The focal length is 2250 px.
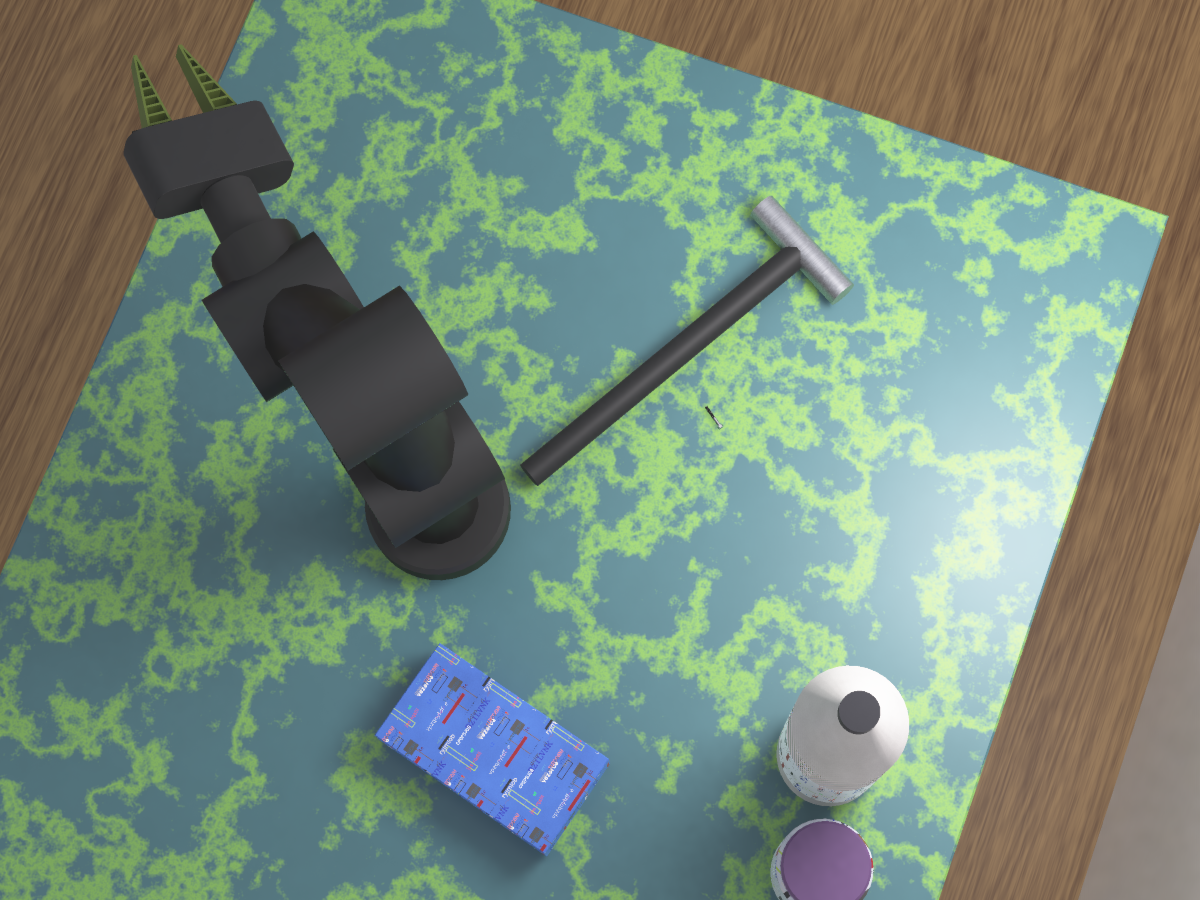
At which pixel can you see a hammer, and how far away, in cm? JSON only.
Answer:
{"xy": [699, 334], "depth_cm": 198.6}

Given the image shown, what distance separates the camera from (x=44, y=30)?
302.0 centimetres

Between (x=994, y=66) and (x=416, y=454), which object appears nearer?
(x=416, y=454)

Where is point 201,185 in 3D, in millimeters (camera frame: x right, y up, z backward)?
(-318, 211, -1795)

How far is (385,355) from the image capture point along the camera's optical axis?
159.6cm

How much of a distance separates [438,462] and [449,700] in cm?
26.0

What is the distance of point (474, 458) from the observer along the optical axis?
1765mm

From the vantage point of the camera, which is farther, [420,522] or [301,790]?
[301,790]

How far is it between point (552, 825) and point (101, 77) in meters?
1.524

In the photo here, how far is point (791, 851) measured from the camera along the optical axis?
1.793 m

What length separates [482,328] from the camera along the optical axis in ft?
6.625

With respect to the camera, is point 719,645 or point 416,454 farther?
point 719,645

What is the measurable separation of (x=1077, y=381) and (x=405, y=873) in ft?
2.389

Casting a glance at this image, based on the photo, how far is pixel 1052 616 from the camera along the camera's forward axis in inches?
110.37

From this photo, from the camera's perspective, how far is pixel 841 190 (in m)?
2.041

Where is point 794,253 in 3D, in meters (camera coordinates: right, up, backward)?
(0.173, 0.175, -2.002)

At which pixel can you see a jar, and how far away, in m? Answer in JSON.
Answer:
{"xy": [822, 863], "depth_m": 1.790}

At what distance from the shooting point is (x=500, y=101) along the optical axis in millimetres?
2069

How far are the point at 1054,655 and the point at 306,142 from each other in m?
1.230
